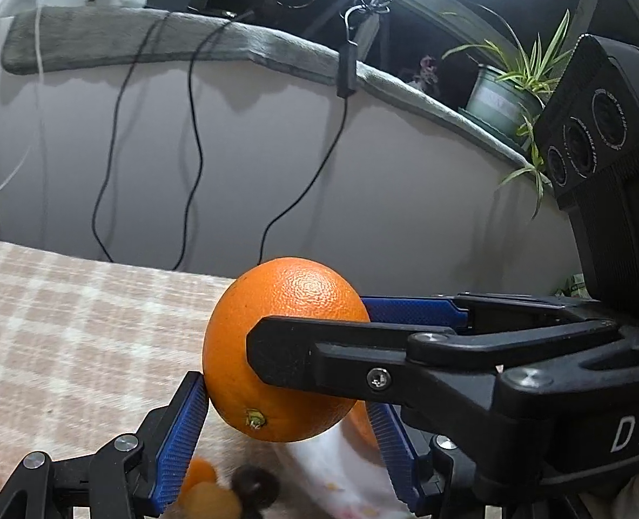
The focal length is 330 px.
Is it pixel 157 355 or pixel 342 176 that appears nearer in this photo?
pixel 157 355

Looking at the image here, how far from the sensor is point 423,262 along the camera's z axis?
561mm

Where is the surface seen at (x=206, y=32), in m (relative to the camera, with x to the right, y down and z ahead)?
(-0.110, -0.242, 0.274)

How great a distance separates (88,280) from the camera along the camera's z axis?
0.202m

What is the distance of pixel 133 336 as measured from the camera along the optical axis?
0.188m

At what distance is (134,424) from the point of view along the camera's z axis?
146 mm

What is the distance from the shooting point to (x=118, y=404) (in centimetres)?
15.0

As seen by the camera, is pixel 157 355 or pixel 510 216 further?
pixel 510 216

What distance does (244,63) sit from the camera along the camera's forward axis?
313 millimetres

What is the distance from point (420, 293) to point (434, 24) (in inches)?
38.58

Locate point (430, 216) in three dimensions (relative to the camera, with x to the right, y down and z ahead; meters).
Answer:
(0.175, -0.070, 0.500)

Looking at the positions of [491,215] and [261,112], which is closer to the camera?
[261,112]

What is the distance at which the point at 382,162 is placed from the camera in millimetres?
428

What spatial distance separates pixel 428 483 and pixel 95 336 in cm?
20.4

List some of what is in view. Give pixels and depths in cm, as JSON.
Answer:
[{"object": "potted plant", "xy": [510, 89], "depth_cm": 43.3}, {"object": "large orange", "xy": [233, 354], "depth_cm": 9.7}, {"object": "cloth", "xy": [24, 322], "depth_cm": 15.2}, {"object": "plate", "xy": [348, 494], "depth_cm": 14.3}]

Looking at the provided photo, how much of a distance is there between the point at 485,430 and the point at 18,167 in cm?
52.1

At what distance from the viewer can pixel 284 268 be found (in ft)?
0.392

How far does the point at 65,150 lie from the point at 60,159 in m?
0.014
